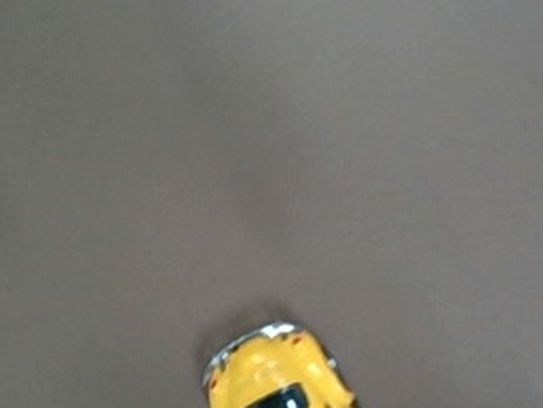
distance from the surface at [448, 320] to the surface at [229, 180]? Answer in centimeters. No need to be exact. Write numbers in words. nine centimetres
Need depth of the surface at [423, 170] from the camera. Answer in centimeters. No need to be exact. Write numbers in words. twenty-nine centimetres
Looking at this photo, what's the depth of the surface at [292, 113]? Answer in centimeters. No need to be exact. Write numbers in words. twenty-nine centimetres
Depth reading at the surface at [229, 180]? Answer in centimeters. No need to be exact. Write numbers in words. thirty centimetres
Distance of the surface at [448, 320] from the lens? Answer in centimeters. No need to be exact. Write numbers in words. twenty-nine centimetres
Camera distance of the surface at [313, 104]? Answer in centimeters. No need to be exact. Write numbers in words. twenty-nine centimetres
